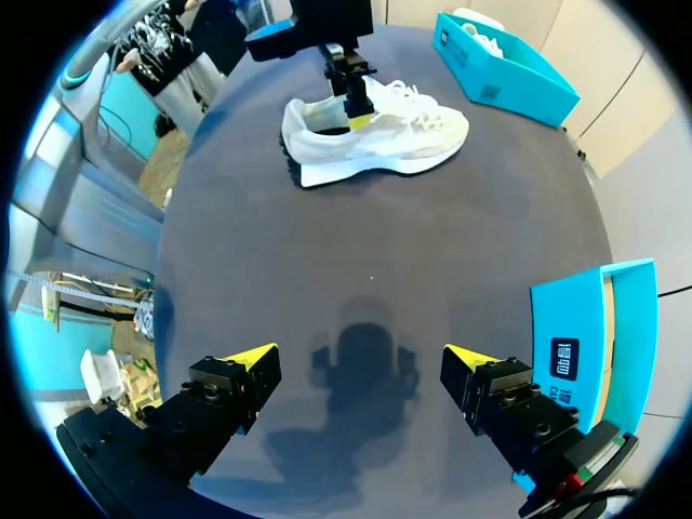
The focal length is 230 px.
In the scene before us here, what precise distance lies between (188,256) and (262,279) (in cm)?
15.7

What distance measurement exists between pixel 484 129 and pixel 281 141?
1.283 feet

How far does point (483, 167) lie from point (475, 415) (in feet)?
1.244

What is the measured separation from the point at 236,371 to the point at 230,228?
302mm

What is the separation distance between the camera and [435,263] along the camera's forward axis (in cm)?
29.1

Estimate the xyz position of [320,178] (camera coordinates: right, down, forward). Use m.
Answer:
(-0.059, -0.125, 0.308)

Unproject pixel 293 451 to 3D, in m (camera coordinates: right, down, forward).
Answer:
(-0.098, 0.267, 0.236)

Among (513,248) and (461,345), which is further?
(513,248)

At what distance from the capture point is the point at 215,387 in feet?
0.204

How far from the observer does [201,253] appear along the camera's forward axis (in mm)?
302

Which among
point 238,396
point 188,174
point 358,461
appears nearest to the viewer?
point 238,396

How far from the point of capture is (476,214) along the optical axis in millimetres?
305

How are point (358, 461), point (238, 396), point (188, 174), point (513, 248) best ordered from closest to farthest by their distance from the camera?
point (238, 396) < point (358, 461) < point (513, 248) < point (188, 174)

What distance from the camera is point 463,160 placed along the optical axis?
0.327m

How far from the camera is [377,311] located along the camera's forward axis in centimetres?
27.9

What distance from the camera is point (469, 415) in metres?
0.076

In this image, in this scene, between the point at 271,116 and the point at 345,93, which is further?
the point at 271,116

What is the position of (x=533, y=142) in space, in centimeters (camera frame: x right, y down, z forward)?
(38.4, -27.6, 34.3)

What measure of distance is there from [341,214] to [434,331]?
0.199 m

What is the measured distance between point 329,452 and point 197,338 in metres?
0.258

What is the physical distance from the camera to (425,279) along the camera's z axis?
0.940 ft

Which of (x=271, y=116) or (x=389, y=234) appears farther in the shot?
(x=271, y=116)

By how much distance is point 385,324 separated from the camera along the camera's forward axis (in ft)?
0.904
